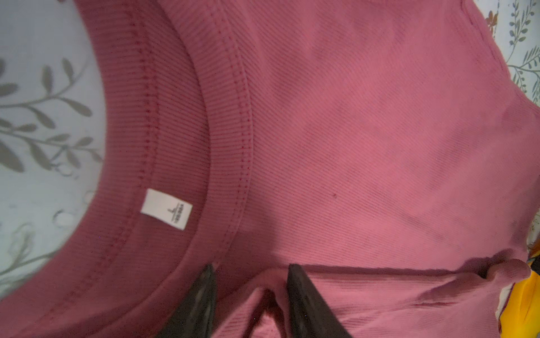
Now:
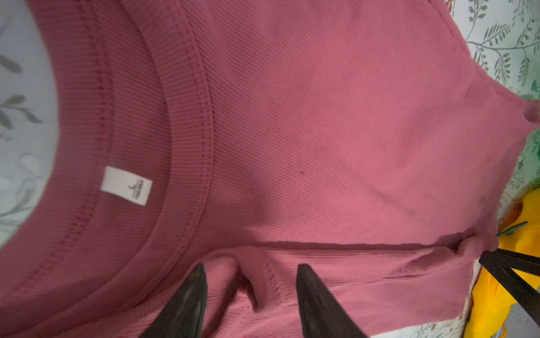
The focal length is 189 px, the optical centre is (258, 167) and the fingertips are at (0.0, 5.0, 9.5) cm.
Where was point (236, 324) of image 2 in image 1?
out of view
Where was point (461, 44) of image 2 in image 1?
[502, 67]
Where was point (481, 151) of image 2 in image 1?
[518, 176]
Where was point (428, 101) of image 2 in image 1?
[464, 124]
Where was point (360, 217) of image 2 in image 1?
[388, 241]
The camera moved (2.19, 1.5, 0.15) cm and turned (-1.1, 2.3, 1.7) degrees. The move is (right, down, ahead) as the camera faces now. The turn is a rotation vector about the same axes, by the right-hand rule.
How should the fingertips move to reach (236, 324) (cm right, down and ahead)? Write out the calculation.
Match in image 1: out of view, so can't triangulate
Depth ≈ 11.7 cm
Right of the camera ≈ -1.3 cm
Down from the camera ≈ 9.1 cm
From the fingertips = (right, down, depth) − fingertips = (-1.3, 9.1, 11.7) − (0.0, 5.0, 9.5) = (-1.3, 4.1, 2.2) cm
Would closing now pinch that exact spot? no
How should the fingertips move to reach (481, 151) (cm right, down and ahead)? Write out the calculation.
Match in image 1: (518, 176)
Lens distortion: small, but non-square pixels can throw off triangulation
Depth ≈ 18.1 cm
Right of the camera = (x − centre x) × depth / focal length = (481 − 258) × 18.1 / 189 = 21.4 cm
Down from the camera = (y − centre y) × depth / focal length = (151 − 167) × 18.1 / 189 = -1.5 cm
From the fingertips = (right, down, depth) − fingertips = (21.4, -1.5, 18.1) − (0.0, 5.0, 9.5) = (21.4, -6.5, 8.6) cm
Would closing now pinch that exact spot? no
